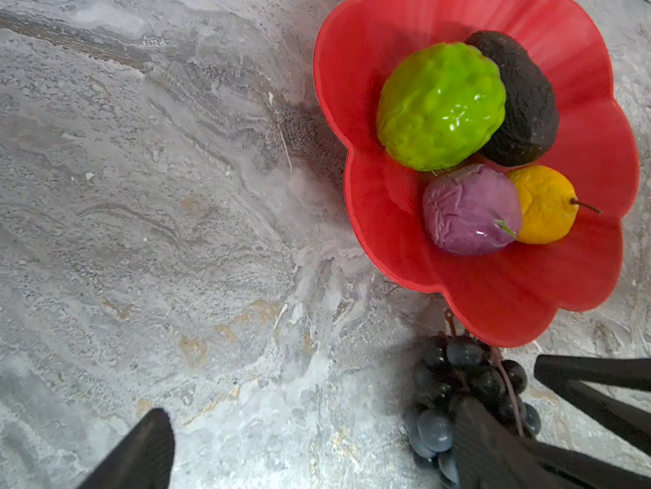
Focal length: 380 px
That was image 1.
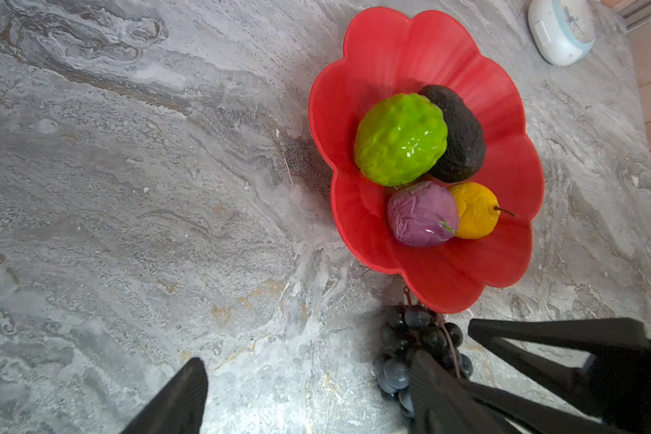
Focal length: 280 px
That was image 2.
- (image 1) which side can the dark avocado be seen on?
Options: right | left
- right
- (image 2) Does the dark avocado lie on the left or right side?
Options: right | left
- right
